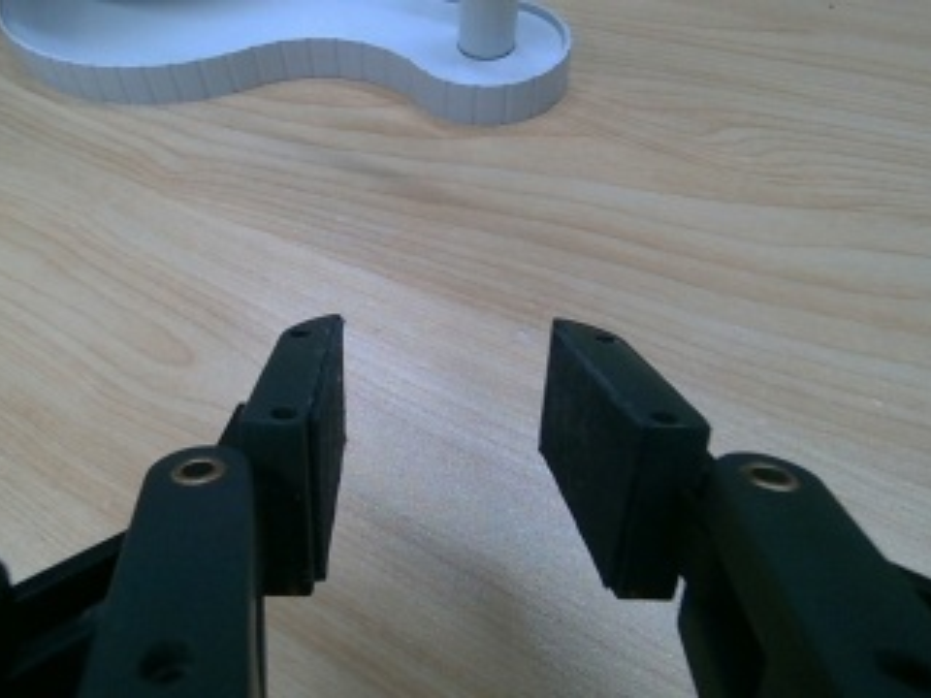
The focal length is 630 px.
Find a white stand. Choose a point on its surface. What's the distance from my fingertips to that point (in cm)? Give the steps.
Where the fingertips would meet: at (444, 397), depth ≈ 11.2 cm
White stand: at (469, 53), depth ≈ 21.5 cm
Ahead = object depth - fingertip depth = 21.5 - 11.2 = 10.3 cm
Right of the fingertips ≈ 1.7 cm
Down from the fingertips ≈ -11.0 cm
Total distance = √(ahead² + right² + down²) = √(10.3² + 1.7² + (-11.0)²) = 15.2 cm
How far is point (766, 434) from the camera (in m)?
0.14
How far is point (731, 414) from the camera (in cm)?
14.7
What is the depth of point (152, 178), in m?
0.21
